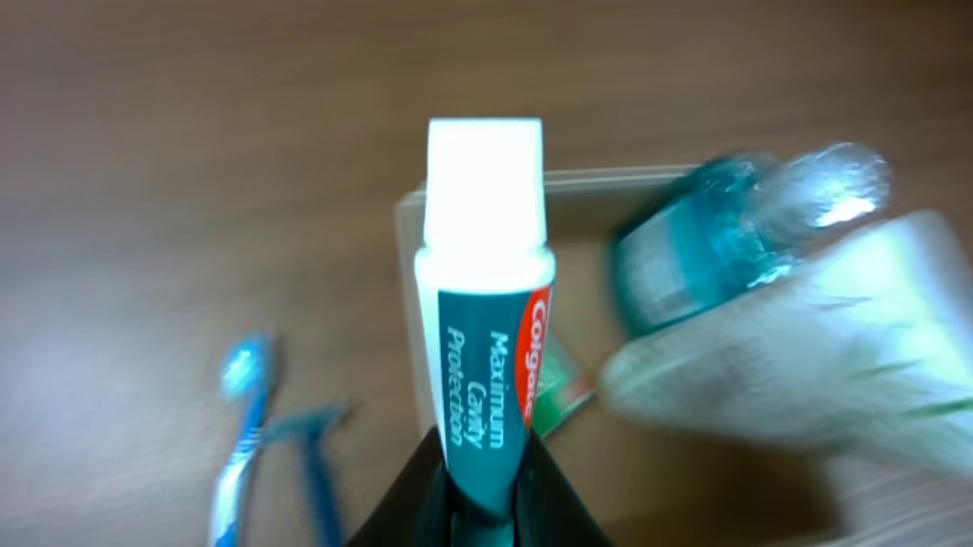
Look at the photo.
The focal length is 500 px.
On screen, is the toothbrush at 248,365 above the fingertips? Yes
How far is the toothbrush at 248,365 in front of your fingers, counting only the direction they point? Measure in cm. Around 16.5 centimeters
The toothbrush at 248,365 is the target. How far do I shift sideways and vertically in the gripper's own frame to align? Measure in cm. 14.1 centimeters left; 10.3 centimeters down
